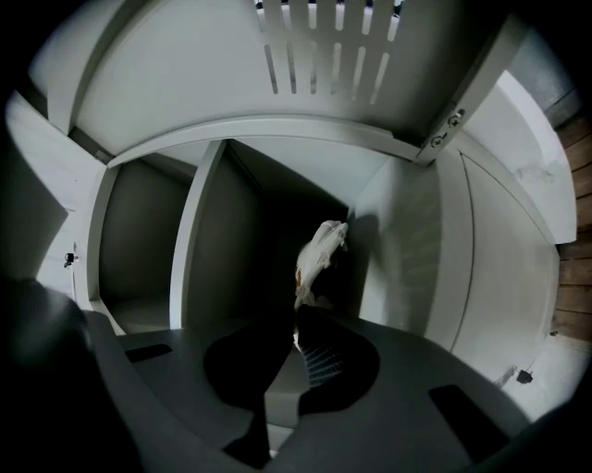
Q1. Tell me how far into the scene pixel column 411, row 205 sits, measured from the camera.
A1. 8.3 centimeters

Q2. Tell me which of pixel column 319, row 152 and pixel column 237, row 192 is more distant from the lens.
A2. pixel column 237, row 192

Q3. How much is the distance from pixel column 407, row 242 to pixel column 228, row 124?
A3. 14.2 centimeters

